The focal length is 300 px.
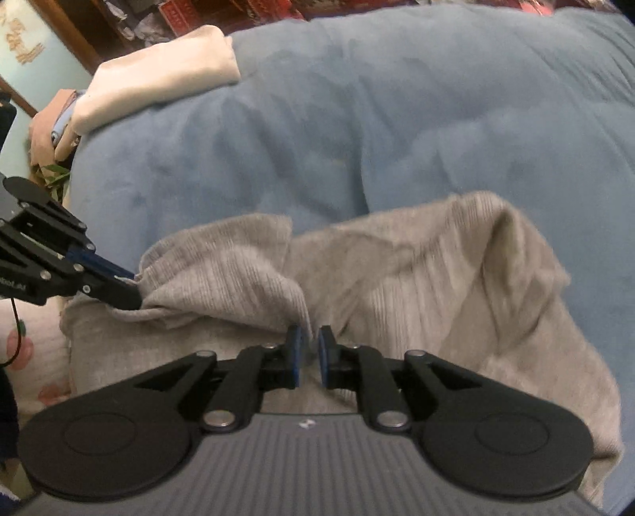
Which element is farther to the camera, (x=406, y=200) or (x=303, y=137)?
(x=303, y=137)

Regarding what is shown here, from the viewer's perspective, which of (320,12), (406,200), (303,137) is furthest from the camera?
(320,12)

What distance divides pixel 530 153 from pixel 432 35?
0.778 feet

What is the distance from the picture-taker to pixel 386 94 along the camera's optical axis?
0.266 m

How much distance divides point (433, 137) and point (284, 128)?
0.146 meters

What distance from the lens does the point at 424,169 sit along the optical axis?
234mm

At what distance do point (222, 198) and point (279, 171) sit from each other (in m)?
0.058

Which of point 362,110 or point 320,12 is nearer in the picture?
point 362,110

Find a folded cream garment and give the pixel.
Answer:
[159, 67]

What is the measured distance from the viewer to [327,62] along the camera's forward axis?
0.990 feet

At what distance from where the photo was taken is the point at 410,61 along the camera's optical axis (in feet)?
0.919

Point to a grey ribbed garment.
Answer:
(417, 269)

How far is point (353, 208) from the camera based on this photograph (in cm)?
23.3

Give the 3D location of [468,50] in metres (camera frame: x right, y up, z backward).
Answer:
(0.224, 0.293, -0.277)

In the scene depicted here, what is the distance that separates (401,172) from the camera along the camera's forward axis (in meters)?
0.237

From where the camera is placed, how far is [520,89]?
0.246 metres

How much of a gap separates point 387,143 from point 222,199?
0.161m

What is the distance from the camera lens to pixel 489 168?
22.1 centimetres

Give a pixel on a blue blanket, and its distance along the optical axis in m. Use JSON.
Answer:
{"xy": [397, 119], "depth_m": 0.255}

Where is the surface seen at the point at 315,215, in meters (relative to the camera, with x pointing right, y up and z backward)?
(0.007, 0.039, -0.238)
